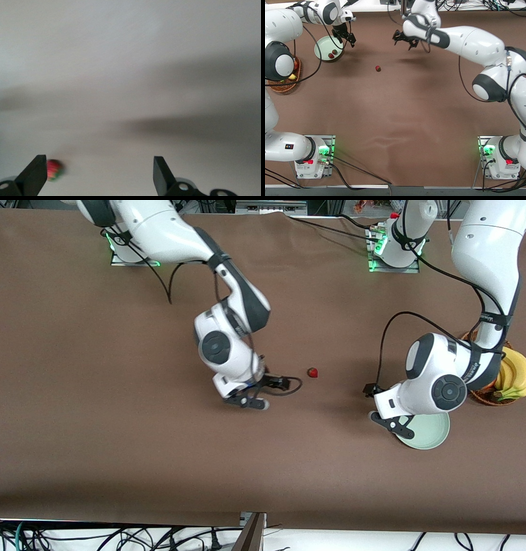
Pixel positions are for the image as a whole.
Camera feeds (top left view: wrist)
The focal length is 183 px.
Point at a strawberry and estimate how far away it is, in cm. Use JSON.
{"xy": [54, 169], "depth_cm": 32.3}
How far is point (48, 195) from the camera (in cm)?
35.4
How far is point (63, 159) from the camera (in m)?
0.321
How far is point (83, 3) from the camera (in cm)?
24.4
